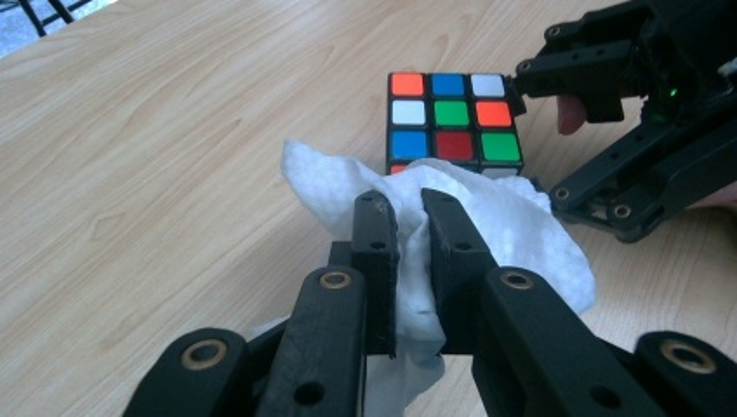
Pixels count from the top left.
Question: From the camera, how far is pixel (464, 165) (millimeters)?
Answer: About 164 mm.

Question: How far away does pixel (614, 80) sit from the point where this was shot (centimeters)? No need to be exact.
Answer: Looks like 17 cm.

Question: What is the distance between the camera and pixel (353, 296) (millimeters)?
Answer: Maybe 66 mm.

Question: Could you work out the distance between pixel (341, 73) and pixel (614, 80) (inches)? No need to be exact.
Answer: The distance is about 7 in.

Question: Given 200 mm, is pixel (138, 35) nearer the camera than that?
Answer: no

